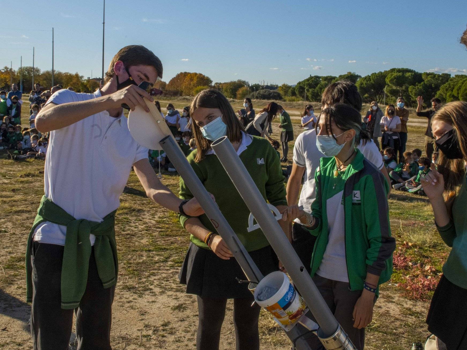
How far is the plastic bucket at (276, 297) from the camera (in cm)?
154.5
